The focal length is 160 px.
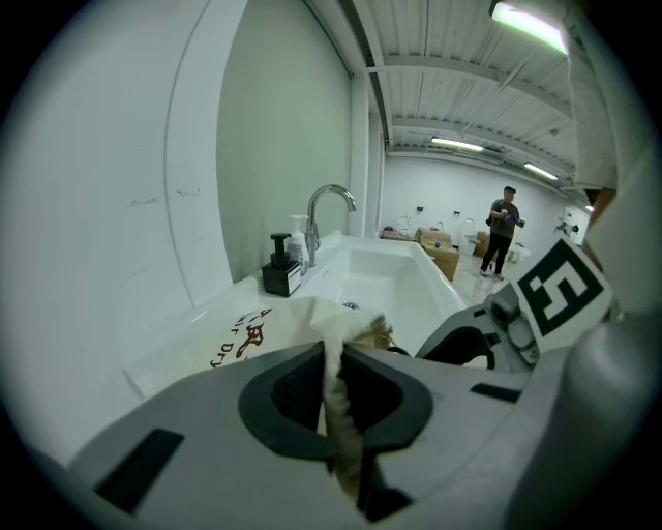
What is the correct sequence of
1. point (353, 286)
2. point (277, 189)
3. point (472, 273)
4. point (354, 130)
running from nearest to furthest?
point (277, 189), point (353, 286), point (354, 130), point (472, 273)

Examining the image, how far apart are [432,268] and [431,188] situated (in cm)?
454.2

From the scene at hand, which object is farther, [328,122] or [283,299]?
[328,122]

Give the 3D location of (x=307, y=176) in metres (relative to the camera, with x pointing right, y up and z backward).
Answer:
(-0.133, 0.489, -0.788)

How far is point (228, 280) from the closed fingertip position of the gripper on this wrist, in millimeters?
295

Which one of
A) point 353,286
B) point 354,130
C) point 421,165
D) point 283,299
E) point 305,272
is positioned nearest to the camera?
point 283,299

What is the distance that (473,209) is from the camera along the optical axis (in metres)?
3.47

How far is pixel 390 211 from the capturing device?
13.786ft

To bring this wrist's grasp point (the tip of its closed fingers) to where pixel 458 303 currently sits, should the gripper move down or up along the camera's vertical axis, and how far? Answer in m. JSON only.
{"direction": "down", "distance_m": 0.041}

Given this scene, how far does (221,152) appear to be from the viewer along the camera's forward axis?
12.91 inches

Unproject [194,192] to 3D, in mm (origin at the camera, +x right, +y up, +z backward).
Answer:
(-232, 124, -199)

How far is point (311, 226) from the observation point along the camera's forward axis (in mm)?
494

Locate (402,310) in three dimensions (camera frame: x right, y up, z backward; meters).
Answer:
(0.258, -0.165, -0.525)

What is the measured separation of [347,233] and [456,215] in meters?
4.07

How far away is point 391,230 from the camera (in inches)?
159.64

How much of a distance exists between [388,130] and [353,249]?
3635 mm

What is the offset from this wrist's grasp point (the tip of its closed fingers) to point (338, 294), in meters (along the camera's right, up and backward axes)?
(0.020, -0.069, -0.522)

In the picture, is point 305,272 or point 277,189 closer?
point 305,272

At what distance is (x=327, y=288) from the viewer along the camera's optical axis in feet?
1.77

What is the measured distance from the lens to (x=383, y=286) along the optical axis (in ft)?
2.28

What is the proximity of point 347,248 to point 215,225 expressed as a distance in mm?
616

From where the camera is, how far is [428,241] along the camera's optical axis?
2.40 metres

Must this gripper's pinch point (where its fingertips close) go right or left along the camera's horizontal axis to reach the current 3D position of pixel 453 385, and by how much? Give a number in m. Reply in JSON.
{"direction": "right", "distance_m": 0.039}

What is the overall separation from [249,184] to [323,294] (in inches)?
17.47

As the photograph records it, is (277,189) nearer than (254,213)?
No

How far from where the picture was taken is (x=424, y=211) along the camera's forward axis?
12.928 ft

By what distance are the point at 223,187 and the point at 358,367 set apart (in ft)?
1.70
